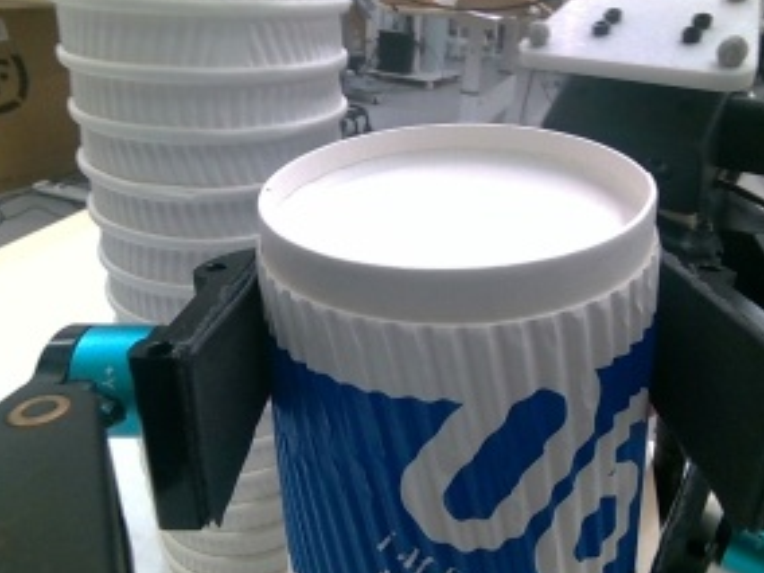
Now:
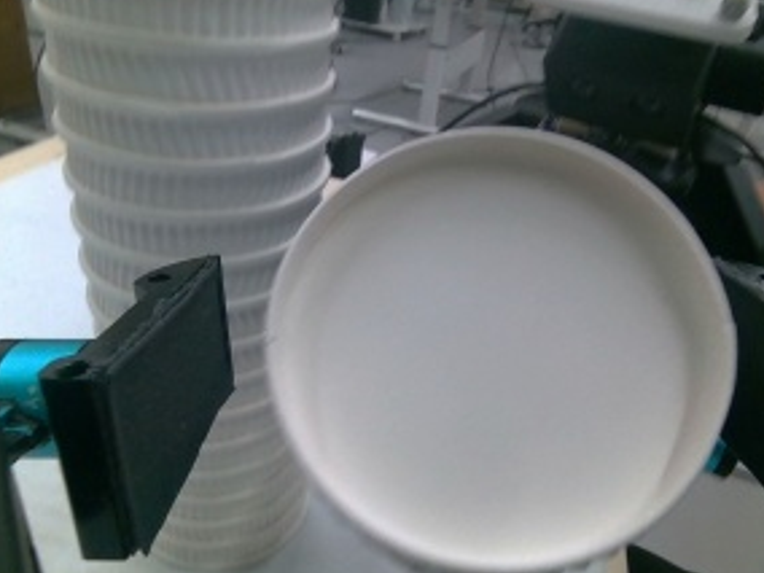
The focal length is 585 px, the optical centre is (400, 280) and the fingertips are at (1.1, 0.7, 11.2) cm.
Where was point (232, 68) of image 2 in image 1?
[245, 154]
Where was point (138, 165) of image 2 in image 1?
[162, 244]
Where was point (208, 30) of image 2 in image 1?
[221, 123]
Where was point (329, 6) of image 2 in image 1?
[335, 90]
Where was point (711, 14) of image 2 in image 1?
[709, 64]
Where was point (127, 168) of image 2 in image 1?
[152, 247]
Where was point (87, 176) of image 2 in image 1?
[117, 255]
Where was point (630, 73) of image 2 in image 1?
[630, 134]
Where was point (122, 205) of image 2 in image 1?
[148, 282]
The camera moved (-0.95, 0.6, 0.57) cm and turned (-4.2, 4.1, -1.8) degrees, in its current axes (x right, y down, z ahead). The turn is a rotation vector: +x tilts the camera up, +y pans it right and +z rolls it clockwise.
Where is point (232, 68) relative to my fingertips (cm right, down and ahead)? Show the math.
In image 1: (245, 154)
Lens distortion: small
With the camera's turn undone = (245, 154) rotated by (4.2, -4.1, 1.8) degrees = (201, 99)
Shift in x = 201 - 232 = -31 px
Pixels from centre = 201 - 400 = -199 px
Depth = (focal length · move right - pixels from centre · move ahead) / shift = (585 · (-0.95) - (-199) · 0.57) / (-31) = (-555.75 - (-113.43)) / (-31) = -442.32 / (-31) = 14.3 cm
Right of the camera = (x - centre x) · depth / focal length = (232 - 400) · 14.3 / 585 = -4.1 cm
Down from the camera = (y - centre y) · depth / focal length = (68 - 280) · 14.3 / 585 = -5.2 cm
From the fingertips = (right, down, depth) - fingertips = (-4.1, -5.2, 14.3) - (1.1, 0.7, 11.2) = (-5.2, -5.9, 3.1) cm
If I closed now, would that point be between the fingertips? no
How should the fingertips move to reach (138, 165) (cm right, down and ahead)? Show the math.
In image 1: (162, 244)
Lens distortion: small
With the camera's turn undone = (162, 244) rotated by (4.2, -4.1, 1.8) degrees = (112, 190)
Shift in x = 112 - 138 = -26 px
Pixels from centre = 112 - 400 = -288 px
Depth = (focal length · move right - pixels from centre · move ahead) / shift = (585 · (-0.95) - (-288) · 0.57) / (-26) = (-555.75 - (-164.16)) / (-26) = -391.59 / (-26) = 15.1 cm
Right of the camera = (x - centre x) · depth / focal length = (138 - 400) · 15.1 / 585 = -6.8 cm
Down from the camera = (y - centre y) · depth / focal length = (165 - 280) · 15.1 / 585 = -3.0 cm
From the fingertips = (right, down, depth) - fingertips = (-6.8, -3.0, 15.1) - (1.1, 0.7, 11.2) = (-7.9, -3.7, 3.9) cm
If I closed now, would that point be between the fingertips? no
